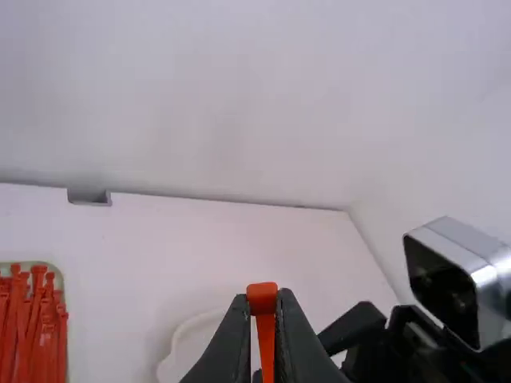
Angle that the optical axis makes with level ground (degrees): 33
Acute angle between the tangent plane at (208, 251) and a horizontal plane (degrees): 0
